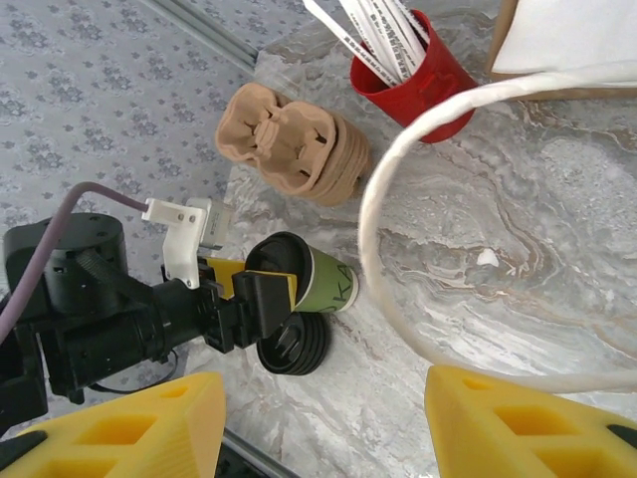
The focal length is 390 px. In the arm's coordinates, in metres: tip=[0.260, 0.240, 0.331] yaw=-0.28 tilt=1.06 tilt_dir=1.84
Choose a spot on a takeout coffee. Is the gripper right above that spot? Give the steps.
Takeout coffee: pixel (338, 283)
Spot straight below the gripper: (596, 392)
Error right in the image ≈ -0.213 m
Error up in the image ≈ 0.125 m
Image right, in the arm's axes = (cos(yaw), sin(yaw)) = (cos(-0.28), sin(-0.28)) = (0.961, -0.276)
Image up, in the arm's axes = (-sin(yaw), cos(yaw)) = (0.276, 0.961)
Move = error right × image right + error up × image up = -0.213 × (0.961, -0.276) + 0.125 × (0.276, 0.961) = (-0.170, 0.179) m
New position = tip + move = (0.260, 0.240) + (-0.170, 0.179) = (0.090, 0.419) m
Length of the move = √((-0.170)² + 0.179²) = 0.247 m
Lined up (within 0.02 m)? 0.247 ≥ 0.02, so no
